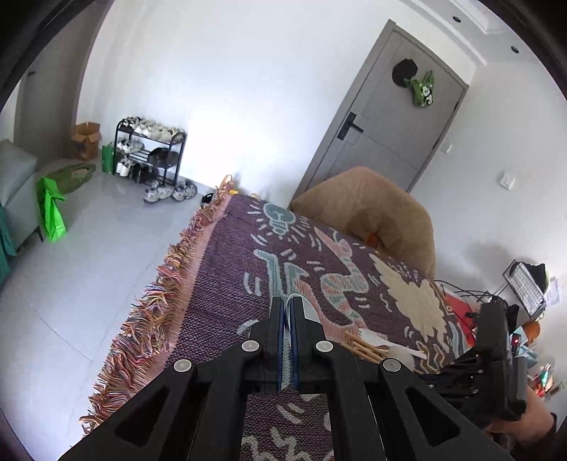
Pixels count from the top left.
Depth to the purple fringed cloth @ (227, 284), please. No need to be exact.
roughly 0.28 m
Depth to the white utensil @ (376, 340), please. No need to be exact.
roughly 0.30 m
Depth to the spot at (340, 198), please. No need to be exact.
roughly 0.67 m
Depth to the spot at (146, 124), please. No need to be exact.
roughly 1.23 m
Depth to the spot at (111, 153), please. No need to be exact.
roughly 1.29 m
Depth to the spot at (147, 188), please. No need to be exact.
roughly 1.35 m
